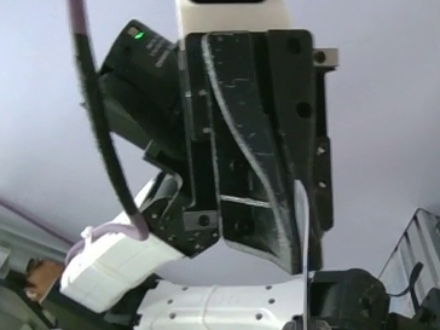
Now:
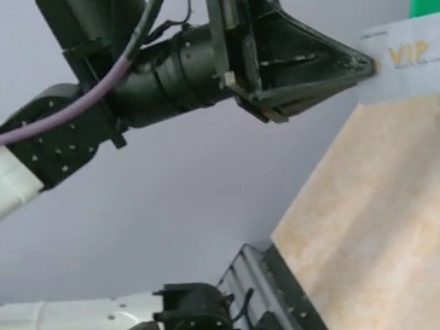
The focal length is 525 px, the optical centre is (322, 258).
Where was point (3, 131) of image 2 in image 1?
moved
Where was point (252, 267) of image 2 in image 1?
[423, 236]
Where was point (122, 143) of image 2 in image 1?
moved
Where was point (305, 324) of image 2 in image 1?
out of view
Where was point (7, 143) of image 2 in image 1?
moved
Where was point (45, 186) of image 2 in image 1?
moved
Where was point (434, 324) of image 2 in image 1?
out of view
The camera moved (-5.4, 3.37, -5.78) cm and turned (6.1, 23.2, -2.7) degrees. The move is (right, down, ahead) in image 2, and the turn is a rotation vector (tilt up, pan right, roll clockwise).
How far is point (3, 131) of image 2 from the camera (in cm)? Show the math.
Same point in image 1: it moved, so can't triangulate
Depth ≈ 38.3 cm
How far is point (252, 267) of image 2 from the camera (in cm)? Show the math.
Same point in image 1: (423, 236)
Lens distortion: small
Without the rotation = (423, 236) rotated by (-6.1, -23.2, 2.7) degrees = (207, 292)
Shift in x = 207 − 252 = -45 px
Pixels from centre = 207 − 322 = -115 px
Depth = (focal length × move right − pixels from centre × move ahead) ÷ shift = (525 × (-5.4) − (-115) × (-5.78)) ÷ (-45) = (-2835 − 664.7) ÷ (-45) = -3499.7 ÷ (-45) = 77.8 cm
